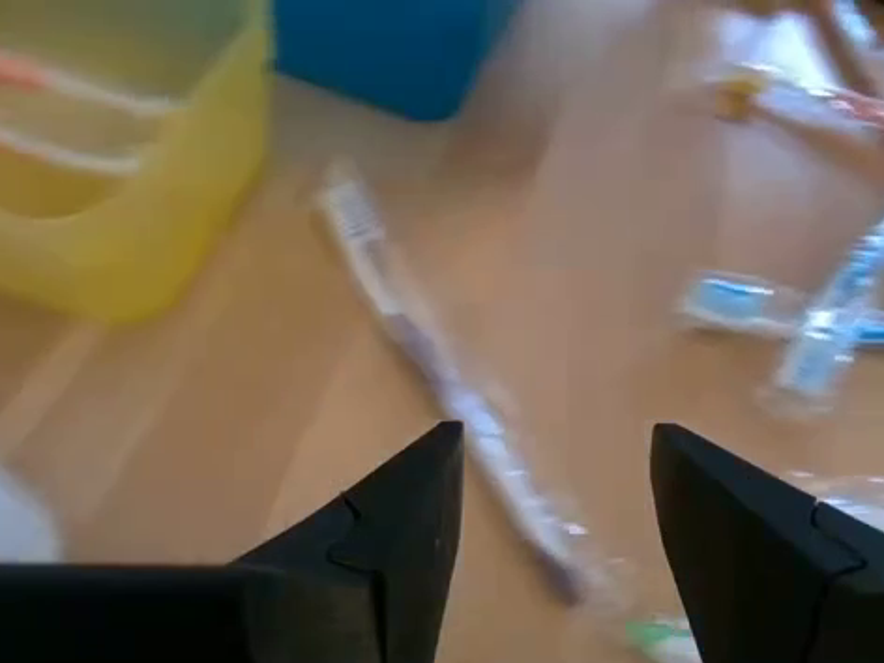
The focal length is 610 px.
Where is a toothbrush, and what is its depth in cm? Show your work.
Pixel: (358, 233)
Endpoints: (328, 181), (580, 600)
Apparent span = √((580 - 328)² + (600 - 181)²) = 489 px
Physical span ≈ 19.0 cm
Distance from the camera = focal length × physical span / apparent span = 610 × 19.0 / 489 = 23.7 cm
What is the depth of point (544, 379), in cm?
23.6
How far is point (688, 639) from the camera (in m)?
0.187
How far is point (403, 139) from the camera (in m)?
0.289
